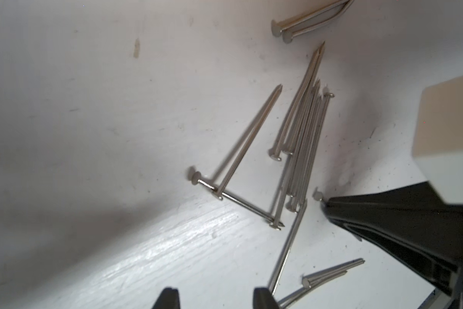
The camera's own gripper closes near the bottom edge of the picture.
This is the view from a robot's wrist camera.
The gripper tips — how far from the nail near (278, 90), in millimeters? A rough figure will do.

110

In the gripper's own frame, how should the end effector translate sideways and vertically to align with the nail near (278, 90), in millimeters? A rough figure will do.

35 to the right, 50 up

